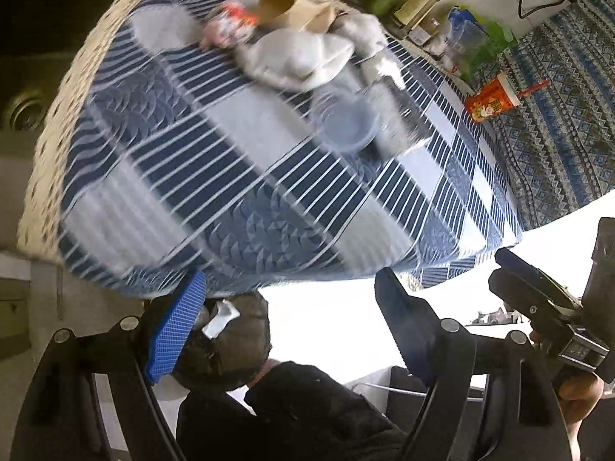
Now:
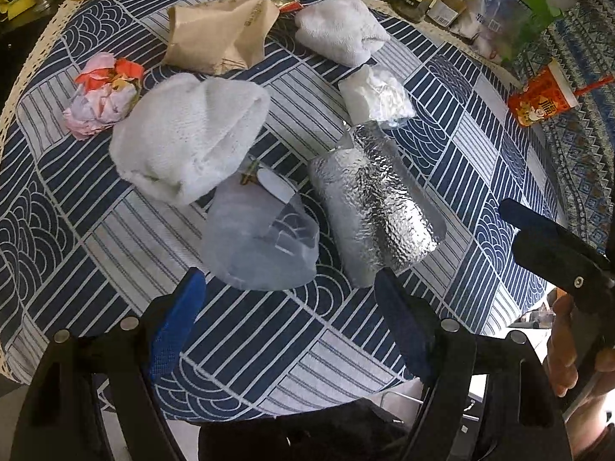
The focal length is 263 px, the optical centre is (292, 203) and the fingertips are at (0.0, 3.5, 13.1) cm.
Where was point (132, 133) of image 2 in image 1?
[272, 45]
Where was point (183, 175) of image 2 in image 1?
[312, 71]
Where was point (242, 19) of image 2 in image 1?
[316, 12]
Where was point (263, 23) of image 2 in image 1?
[328, 17]
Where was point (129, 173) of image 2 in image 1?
[261, 69]
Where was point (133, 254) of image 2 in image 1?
[249, 123]
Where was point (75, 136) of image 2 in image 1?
[201, 45]
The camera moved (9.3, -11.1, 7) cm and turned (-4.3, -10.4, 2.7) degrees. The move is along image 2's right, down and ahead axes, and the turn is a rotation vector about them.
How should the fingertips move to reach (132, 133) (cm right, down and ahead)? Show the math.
Same point in image 1: (272, 45)
Lens distortion: too large to triangulate
Depth ~ 11.1 cm
Right of the camera ~ -8.0 cm
Down from the camera ~ -3.5 cm
Offset = (right, down, depth) - fingertips = (-8.0, -3.5, 11.1) - (0.0, 3.5, 13.1) = (-8.0, -7.0, -2.0) cm
Between the fingers? no
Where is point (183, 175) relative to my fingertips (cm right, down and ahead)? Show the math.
Same point in image 1: (312, 71)
Lens distortion: large, but it has little effect on this depth
With the camera's turn undone = (312, 71) rotated by (4.3, 10.4, -2.7) degrees = (356, 39)
Disparity in x = 356 - 183 = 173 px
Pixels from centre = 356 - 292 = 64 px
Depth = (focal length * move right - pixels from centre * move ahead) / disparity = (263 * 9.3 - 64 * 7) / 173 = (2445.9 - 448) / 173 = 1997.9 / 173 = 11.5 cm
Right of the camera ~ -5.1 cm
Down from the camera ~ -1.3 cm
Offset = (right, down, depth) - fingertips = (-5.1, -1.3, 11.5) - (0.0, 3.5, 13.1) = (-5.1, -4.8, -1.6) cm
Between the fingers? no
